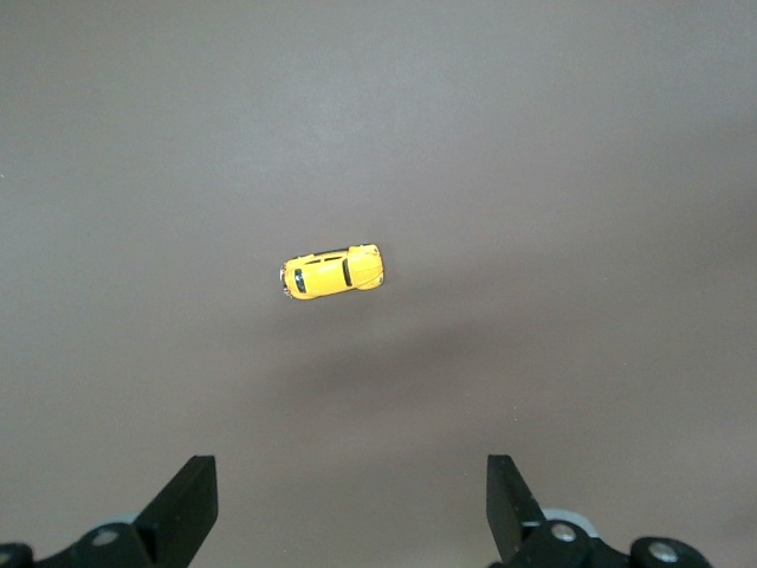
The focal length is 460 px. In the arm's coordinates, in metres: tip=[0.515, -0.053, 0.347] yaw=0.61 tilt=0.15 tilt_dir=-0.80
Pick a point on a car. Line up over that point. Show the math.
Car: pixel (327, 272)
Going straight down, the gripper lands at: (364, 276)
Offset right in the image ~ -0.038 m
Offset up in the image ~ 0.006 m
Image right, in the arm's axes = (cos(yaw), sin(yaw)) = (cos(0.61), sin(0.61)) = (0.820, 0.573)
Image up, in the arm's axes = (-sin(yaw), cos(yaw)) = (-0.573, 0.820)
Move = offset right * image right + offset up * image up = -0.038 * (0.820, 0.573) + 0.006 * (-0.573, 0.820) = (-0.035, -0.017) m
Target = tip + move = (0.515, -0.053) + (-0.035, -0.017) = (0.480, -0.070) m
Length of the move = sqrt((-0.035)**2 + (-0.017)**2) = 0.039 m
Lined up before the move (within 0.02 m)? 0.039 >= 0.02, so no
